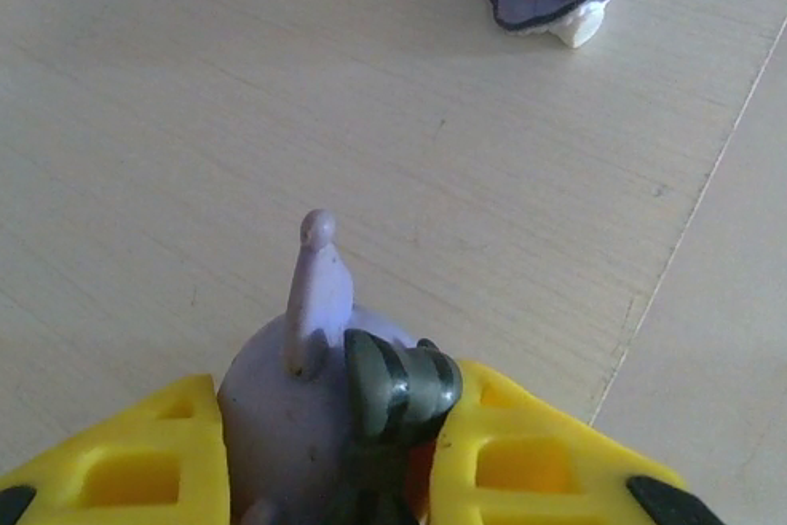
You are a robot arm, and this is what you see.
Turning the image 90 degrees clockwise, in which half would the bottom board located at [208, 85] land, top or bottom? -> top
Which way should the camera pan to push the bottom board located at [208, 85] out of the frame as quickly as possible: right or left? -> right
